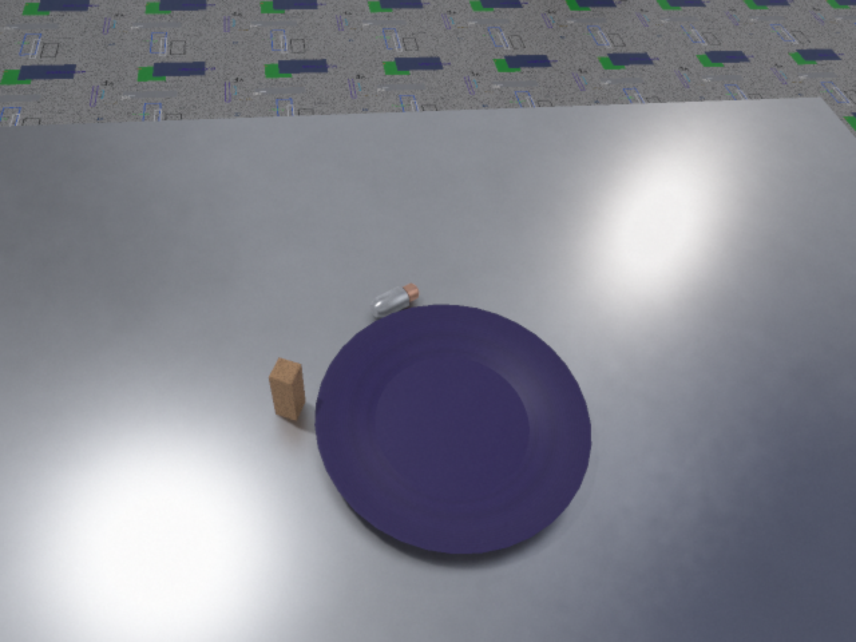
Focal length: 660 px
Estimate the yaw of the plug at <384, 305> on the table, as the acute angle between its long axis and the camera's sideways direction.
about 36°
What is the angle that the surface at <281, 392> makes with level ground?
about 90°
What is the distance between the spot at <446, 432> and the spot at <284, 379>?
about 13.5 centimeters
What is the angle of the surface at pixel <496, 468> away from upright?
about 90°
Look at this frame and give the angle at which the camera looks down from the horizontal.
about 53°
